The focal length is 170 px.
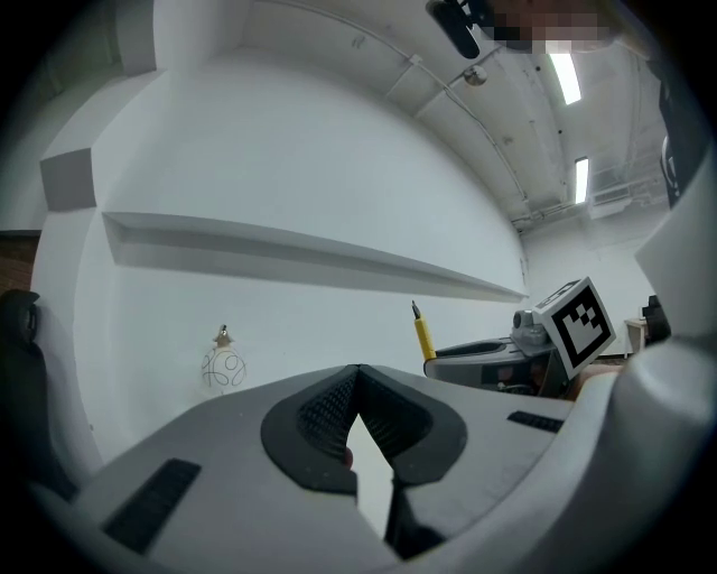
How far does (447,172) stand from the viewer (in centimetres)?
124.1

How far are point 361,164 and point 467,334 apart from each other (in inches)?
58.57

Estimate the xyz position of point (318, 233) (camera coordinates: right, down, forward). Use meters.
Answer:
(-0.133, -0.176, 0.557)

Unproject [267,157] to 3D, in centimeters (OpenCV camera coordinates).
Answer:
(-33.3, -47.1, 49.2)

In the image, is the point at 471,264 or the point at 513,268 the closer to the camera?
the point at 471,264

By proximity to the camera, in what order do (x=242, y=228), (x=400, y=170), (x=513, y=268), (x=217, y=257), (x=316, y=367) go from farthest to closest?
(x=513, y=268) > (x=400, y=170) > (x=316, y=367) > (x=217, y=257) > (x=242, y=228)

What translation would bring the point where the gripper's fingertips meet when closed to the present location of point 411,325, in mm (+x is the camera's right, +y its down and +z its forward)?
(307, 184, 832)

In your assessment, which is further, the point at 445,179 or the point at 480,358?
the point at 445,179

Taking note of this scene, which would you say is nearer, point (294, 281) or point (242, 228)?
point (242, 228)

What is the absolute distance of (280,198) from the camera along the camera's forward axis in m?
0.505

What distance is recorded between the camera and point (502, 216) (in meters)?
2.173

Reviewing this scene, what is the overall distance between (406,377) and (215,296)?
67.1 centimetres

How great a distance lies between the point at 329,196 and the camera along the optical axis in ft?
1.972

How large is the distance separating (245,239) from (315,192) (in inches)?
12.50

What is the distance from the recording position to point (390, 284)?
89.6 centimetres

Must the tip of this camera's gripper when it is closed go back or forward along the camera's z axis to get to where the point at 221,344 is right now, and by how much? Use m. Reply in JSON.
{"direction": "forward", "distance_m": 0.271}

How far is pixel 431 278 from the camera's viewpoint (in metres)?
1.088

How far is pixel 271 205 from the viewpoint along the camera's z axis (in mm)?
487

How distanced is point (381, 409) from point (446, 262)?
102.1cm

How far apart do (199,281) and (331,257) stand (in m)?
0.529

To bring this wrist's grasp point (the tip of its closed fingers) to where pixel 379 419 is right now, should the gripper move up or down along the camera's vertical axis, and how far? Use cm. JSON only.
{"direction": "down", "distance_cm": 2.5}

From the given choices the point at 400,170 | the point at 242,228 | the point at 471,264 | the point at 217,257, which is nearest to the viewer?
the point at 242,228

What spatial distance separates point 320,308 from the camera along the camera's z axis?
69.1cm

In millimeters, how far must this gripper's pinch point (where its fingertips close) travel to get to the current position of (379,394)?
28

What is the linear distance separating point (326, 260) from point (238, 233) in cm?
36.7

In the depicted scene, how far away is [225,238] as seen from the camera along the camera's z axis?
20.81 inches

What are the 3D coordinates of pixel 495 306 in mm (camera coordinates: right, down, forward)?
(1695, 267, 1727)
